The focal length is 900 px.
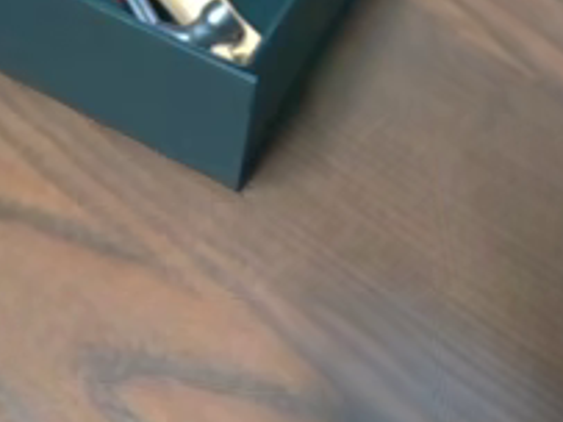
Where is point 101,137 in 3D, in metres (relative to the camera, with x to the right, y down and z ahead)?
(-0.074, -0.030, 0.370)

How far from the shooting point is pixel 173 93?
0.33 meters

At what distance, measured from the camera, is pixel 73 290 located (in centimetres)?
33.7

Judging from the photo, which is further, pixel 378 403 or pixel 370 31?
pixel 370 31

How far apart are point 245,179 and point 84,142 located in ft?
0.22

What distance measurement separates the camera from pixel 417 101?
0.40 m

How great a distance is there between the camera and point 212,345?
0.34 meters

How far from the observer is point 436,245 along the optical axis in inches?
14.54

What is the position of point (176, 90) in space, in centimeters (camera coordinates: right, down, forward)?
(-3.8, -4.3, 32.4)

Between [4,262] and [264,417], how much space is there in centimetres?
11.5

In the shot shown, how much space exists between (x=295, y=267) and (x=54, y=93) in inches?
4.83

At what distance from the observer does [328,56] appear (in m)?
0.41

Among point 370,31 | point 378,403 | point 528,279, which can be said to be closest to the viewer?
point 378,403

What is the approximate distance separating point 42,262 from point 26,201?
0.03 meters

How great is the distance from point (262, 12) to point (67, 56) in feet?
0.34

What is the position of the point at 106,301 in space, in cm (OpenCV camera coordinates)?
(-6.6, 3.4, 33.7)

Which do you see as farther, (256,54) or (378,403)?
(378,403)

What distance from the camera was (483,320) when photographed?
356 millimetres

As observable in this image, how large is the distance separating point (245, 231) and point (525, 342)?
118 mm

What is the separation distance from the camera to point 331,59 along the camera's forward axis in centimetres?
40.5

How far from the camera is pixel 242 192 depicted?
0.37 m

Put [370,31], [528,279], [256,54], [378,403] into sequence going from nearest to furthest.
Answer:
[256,54] → [378,403] → [528,279] → [370,31]
